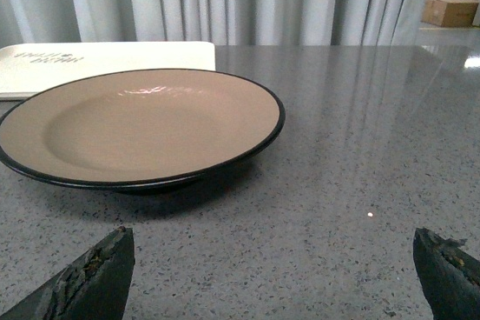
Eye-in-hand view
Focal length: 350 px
What distance lies between the plate at pixel column 142, row 130 and the tips of the gripper (cm)?
=> 25.0 centimeters
